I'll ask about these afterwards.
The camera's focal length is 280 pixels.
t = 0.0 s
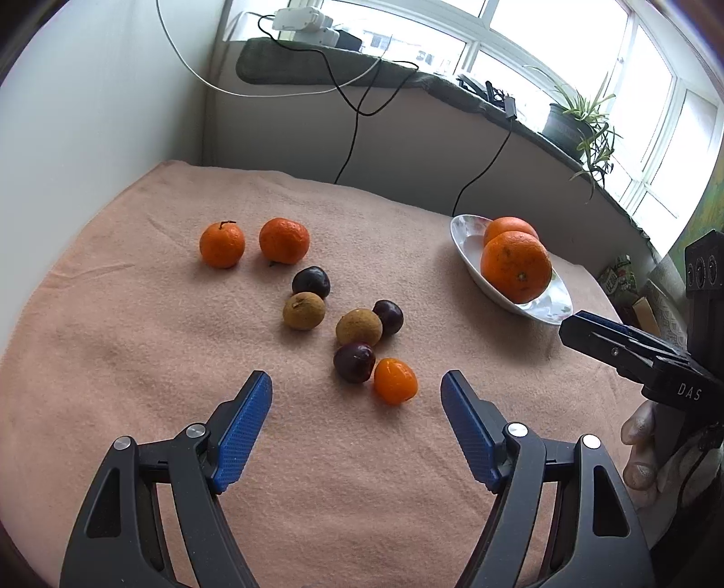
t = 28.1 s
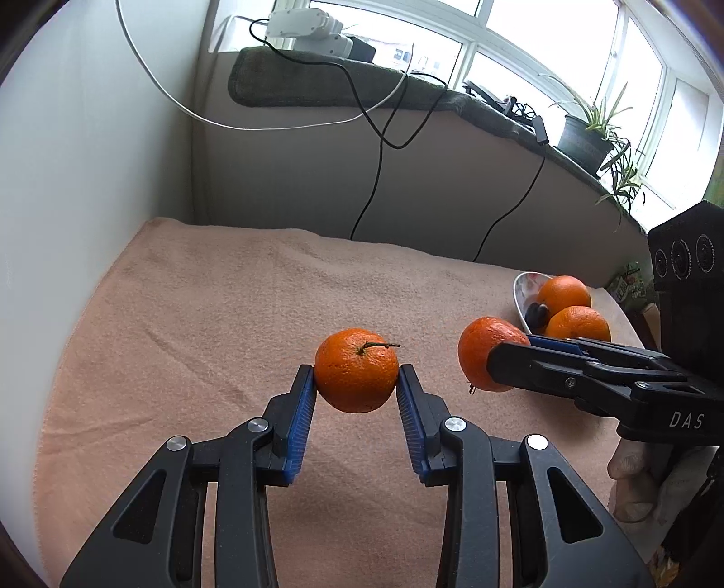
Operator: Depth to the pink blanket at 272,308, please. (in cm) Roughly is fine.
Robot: ~20 centimeters.
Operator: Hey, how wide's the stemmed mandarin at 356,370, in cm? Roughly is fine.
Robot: ~3 centimeters.
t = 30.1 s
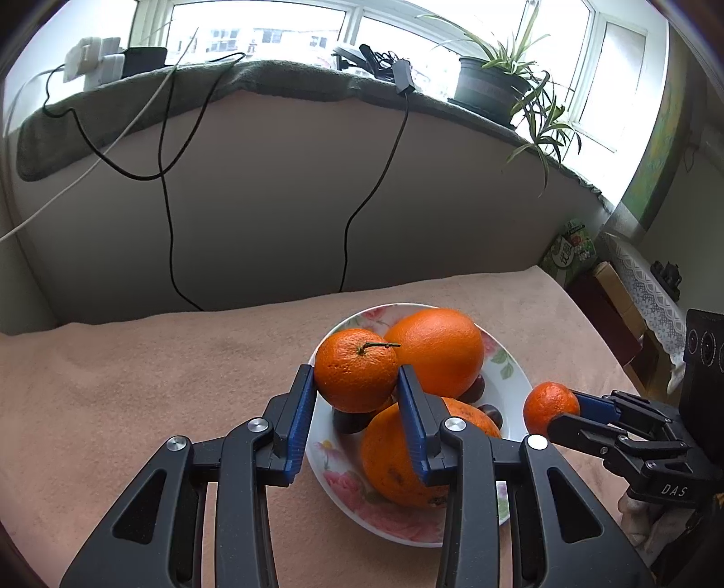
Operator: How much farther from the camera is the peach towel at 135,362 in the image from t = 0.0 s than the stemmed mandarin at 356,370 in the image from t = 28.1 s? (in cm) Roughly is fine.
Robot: 2 centimeters.
